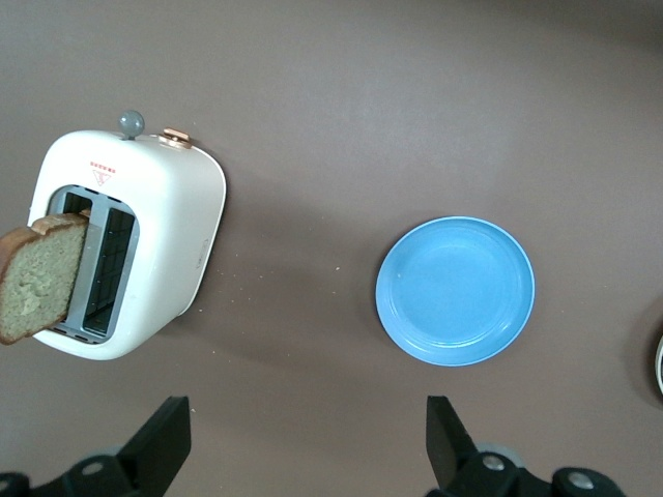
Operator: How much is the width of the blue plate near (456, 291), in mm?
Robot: Roughly 202mm.
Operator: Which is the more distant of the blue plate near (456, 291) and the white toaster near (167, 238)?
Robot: Looks like the blue plate.
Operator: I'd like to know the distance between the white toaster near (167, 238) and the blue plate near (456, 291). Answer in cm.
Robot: My estimate is 35.8cm.
